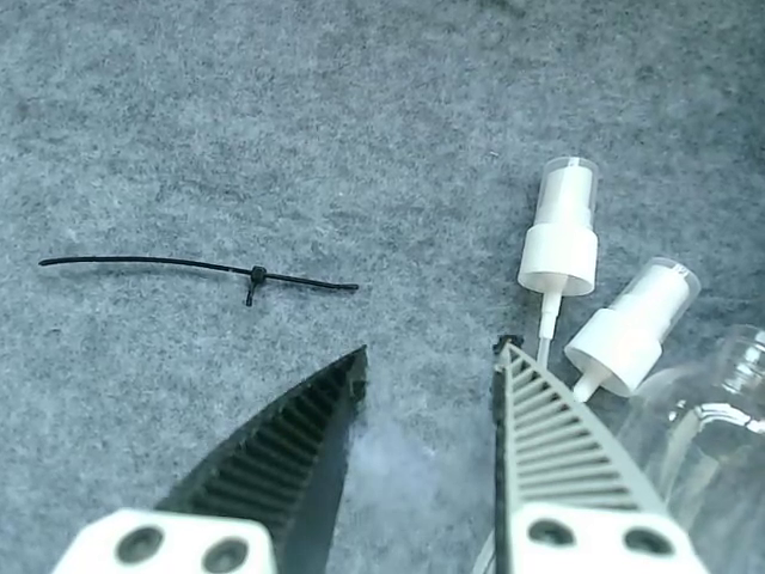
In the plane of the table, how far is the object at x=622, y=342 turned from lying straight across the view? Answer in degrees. 49°
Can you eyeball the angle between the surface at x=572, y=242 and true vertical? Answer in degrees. 80°
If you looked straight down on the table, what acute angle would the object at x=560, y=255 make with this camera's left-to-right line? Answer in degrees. 79°
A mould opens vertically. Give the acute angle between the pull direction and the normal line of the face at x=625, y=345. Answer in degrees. 7°
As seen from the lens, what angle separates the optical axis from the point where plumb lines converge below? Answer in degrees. 13°
